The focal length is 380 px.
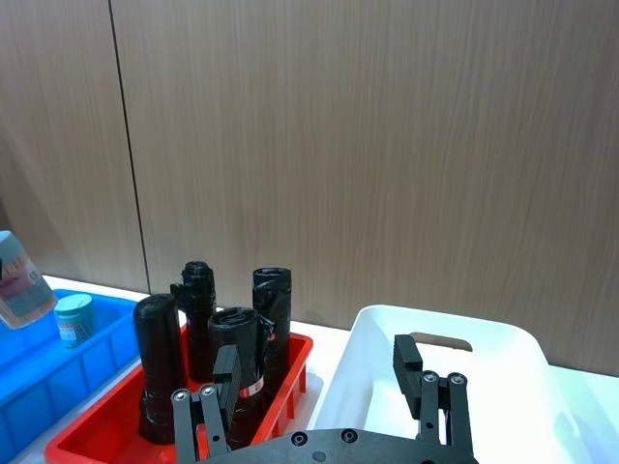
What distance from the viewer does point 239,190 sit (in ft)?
2.037

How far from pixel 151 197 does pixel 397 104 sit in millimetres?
444

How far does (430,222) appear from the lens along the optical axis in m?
0.548

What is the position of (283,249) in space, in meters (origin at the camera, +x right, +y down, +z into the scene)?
(-0.039, 0.029, 0.631)

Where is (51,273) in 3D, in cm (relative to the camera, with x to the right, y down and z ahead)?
(-54.5, 8.6, 80.4)

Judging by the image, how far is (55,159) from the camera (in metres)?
0.711

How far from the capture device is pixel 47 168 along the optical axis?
72.3 centimetres

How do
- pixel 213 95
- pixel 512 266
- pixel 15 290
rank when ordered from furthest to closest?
pixel 213 95, pixel 512 266, pixel 15 290

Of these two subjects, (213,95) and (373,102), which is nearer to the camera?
(373,102)

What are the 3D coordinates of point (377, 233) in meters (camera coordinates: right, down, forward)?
(0.106, 0.001, 0.576)

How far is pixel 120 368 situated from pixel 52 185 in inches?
16.56

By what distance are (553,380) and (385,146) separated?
337 mm

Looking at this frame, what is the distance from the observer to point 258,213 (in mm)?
623

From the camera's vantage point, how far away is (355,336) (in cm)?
43.7

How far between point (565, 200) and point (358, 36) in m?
0.343

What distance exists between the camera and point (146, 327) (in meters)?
0.364

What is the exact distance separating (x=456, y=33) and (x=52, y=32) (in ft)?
2.091

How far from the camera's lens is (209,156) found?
2.029 feet

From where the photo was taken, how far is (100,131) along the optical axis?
665mm

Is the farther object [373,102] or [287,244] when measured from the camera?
[287,244]

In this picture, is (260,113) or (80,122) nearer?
(260,113)

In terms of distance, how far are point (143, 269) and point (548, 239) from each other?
67.8 cm

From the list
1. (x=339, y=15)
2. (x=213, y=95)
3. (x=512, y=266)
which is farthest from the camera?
(x=213, y=95)
